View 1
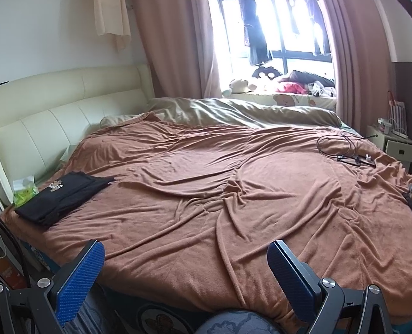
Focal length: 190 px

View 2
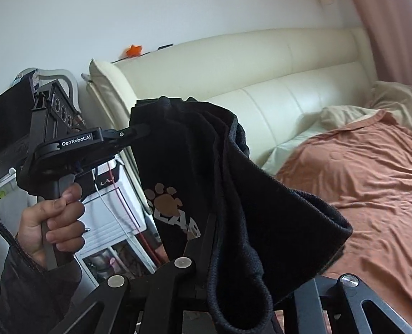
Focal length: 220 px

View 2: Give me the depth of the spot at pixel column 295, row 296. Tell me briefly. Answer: Somewhere near 6.3 centimeters.
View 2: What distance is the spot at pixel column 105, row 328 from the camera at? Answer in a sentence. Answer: That's 5.0 centimeters.
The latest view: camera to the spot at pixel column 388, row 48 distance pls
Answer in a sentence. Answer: The spot at pixel column 388, row 48 sits about 97.8 centimeters away.
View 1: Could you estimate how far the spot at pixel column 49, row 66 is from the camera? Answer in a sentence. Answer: I'd say 105.6 centimeters.
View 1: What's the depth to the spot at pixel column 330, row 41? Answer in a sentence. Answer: The depth is 115.6 centimeters.
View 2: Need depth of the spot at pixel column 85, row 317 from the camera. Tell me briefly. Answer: Close to 5.5 centimeters.
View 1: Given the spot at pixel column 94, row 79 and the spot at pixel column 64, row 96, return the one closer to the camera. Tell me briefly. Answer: the spot at pixel column 64, row 96
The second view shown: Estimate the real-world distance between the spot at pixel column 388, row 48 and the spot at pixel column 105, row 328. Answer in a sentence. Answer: It's about 172.6 centimeters.
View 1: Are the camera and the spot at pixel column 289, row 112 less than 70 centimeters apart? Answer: no
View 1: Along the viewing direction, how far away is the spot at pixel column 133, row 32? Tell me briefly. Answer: 168.4 centimeters.
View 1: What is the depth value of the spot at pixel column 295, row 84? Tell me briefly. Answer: Estimated at 161.2 centimeters.
